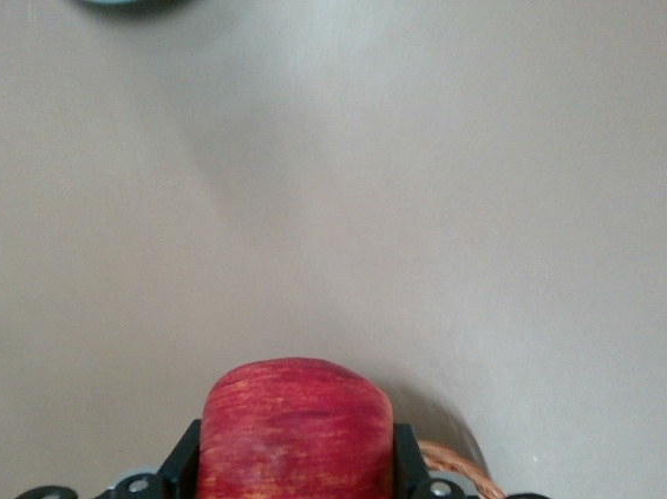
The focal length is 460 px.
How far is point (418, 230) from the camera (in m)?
0.395
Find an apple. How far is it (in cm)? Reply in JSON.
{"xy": [294, 488], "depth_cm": 11.5}
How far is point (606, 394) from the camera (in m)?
0.401
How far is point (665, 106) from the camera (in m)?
0.358
